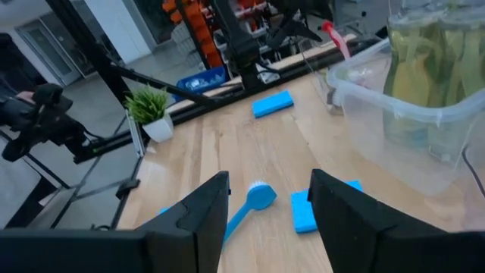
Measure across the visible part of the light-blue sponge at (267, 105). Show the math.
Physical size ≈ 10.2 cm
Edges: (253, 111), (291, 97)
Size in the image = sqrt((291 - 253)^2 + (111 - 97)^2) = 40 px
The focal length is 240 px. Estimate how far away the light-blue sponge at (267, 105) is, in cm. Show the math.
Depth = focal length * physical size / size in the image = 240 * 10.2 / 40 = 61.2 cm
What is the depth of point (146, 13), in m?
5.06
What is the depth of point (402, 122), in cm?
28.4
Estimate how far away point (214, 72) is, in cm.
258.6
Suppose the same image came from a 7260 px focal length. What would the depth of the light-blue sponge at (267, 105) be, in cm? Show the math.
Depth = focal length * physical size / size in the image = 7260 * 10.2 / 40 = 1851.3 cm
